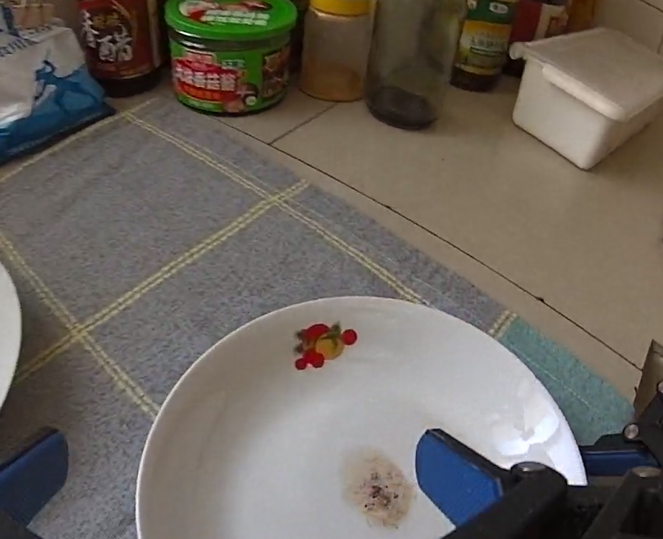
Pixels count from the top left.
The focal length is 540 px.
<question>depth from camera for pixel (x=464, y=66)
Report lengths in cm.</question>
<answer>47.3 centimeters</answer>
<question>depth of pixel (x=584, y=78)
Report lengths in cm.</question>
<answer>38.1 centimeters</answer>
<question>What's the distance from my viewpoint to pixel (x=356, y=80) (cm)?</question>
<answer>43.1 centimeters</answer>
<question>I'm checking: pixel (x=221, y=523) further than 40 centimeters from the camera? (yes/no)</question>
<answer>no</answer>
